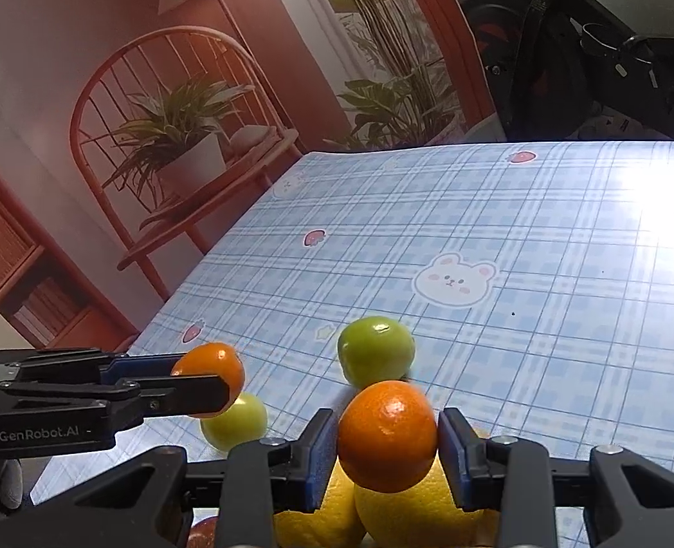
- Check which of the green fruit @ x=375, y=349 and the lemons @ x=413, y=505 is farther from the camera.
= green fruit
- Report the depth value at the surface at x=72, y=94. In centimetres, please. Roughly is fine. Just the number.
= 79
- Seen from the camera, which is farther off, the surface at x=382, y=308 or the surface at x=229, y=187?
= surface at x=229, y=187
- Could you estimate how far the surface at x=58, y=53 is from the camera? In centimetres, please. Roughly is fine. Just the number.
= 74
- Quick sanity check: the surface at x=339, y=26 more than 200 centimetres out from the camera? (Y/N)
= N
